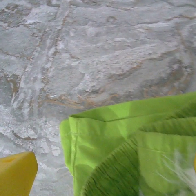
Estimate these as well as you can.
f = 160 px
fingertip approach distance the green cloth at pixel 146,138 ... 3.9 centimeters
sideways move to the green cloth at pixel 146,138 ... 2.7 centimeters right
